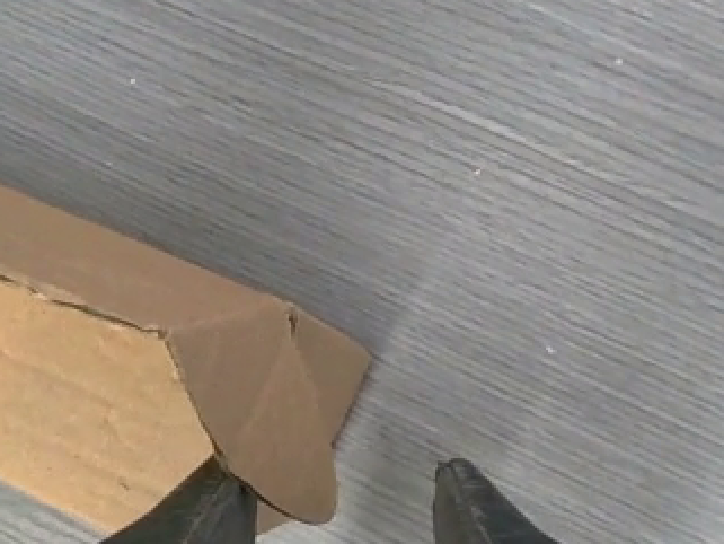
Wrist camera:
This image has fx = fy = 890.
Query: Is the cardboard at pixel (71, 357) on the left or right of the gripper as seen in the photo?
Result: left
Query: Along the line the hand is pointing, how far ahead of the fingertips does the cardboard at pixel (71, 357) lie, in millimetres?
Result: 10 mm
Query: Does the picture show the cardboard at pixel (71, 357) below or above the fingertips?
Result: above
